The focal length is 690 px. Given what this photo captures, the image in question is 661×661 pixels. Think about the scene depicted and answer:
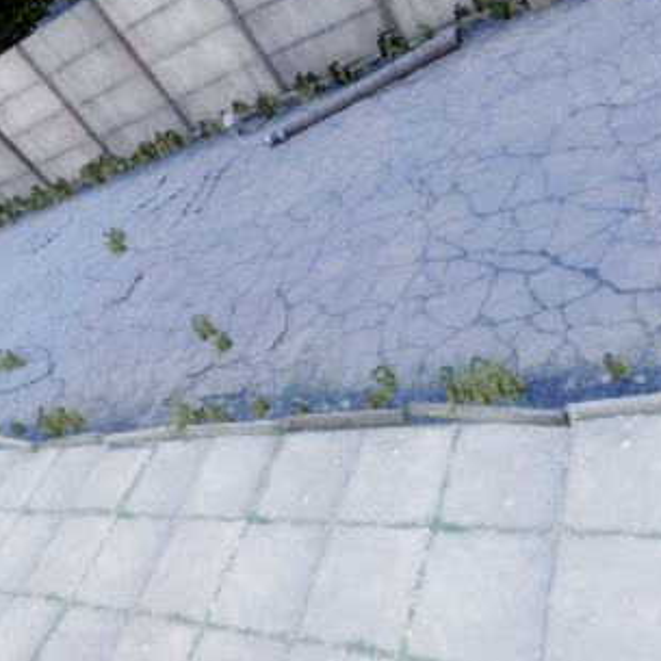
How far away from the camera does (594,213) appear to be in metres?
7.08

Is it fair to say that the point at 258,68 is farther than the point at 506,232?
Yes

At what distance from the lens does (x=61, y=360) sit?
11.8m

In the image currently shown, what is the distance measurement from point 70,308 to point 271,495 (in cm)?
813

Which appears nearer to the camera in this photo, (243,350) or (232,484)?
(232,484)

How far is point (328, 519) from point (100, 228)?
11.7 metres

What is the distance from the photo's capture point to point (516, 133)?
9022 mm

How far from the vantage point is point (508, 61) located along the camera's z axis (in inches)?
419

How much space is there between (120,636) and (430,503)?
3237mm

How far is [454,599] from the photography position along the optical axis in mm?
5013

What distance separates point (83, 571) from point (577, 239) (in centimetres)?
625

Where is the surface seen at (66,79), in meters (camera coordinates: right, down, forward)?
(-6.61, -6.31, 17.35)

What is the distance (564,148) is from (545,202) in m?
1.00

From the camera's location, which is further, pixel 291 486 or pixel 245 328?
pixel 245 328

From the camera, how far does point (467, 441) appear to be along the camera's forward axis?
594cm

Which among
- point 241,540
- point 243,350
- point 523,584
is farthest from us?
point 243,350

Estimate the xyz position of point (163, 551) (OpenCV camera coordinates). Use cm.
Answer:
(-167, 222, 706)

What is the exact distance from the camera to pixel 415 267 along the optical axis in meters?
8.14

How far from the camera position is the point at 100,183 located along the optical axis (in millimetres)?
18649

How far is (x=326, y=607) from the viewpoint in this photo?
5.55 meters

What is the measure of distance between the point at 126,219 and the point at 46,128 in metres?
6.03

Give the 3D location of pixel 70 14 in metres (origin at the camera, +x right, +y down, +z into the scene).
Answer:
(-5.94, -7.25, 15.81)

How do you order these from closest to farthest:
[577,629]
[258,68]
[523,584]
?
[577,629] < [523,584] < [258,68]
